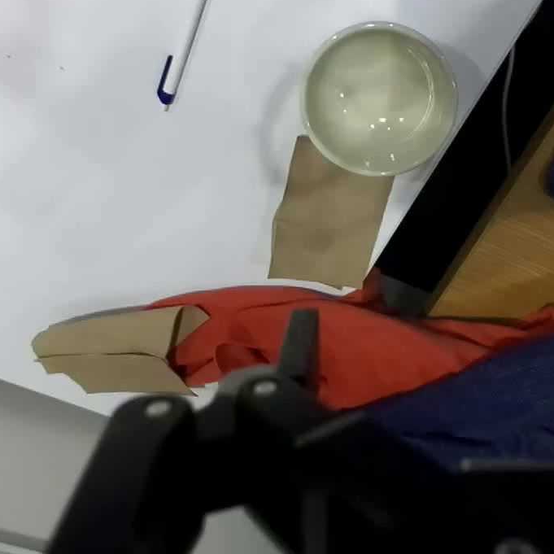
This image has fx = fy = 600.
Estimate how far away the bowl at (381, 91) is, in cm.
50.8
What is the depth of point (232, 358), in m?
0.659
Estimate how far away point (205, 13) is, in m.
0.515
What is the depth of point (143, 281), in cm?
68.2
